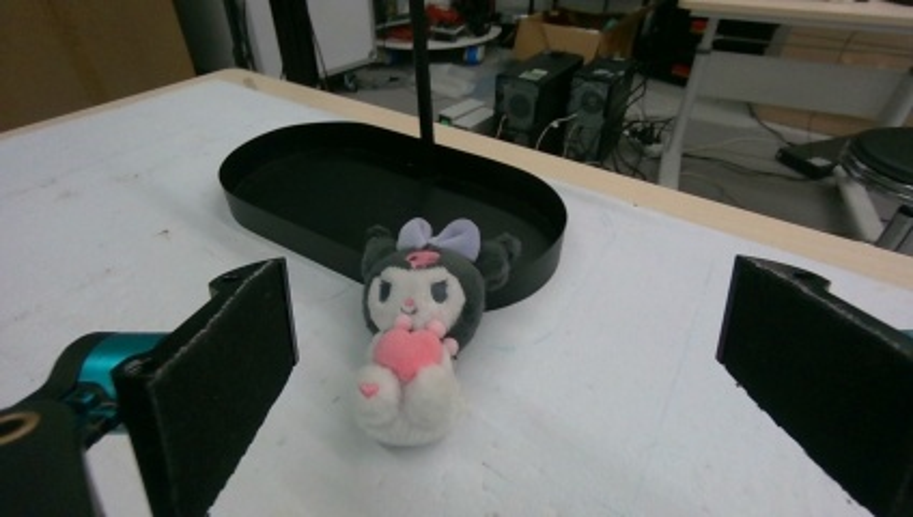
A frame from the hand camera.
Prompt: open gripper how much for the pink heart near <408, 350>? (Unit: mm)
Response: 27 mm

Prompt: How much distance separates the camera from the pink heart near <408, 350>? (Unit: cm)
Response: 20.6 cm

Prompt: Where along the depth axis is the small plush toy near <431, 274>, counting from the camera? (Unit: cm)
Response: 23.3 cm

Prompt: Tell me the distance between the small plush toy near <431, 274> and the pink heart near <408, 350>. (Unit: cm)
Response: 4.3 cm

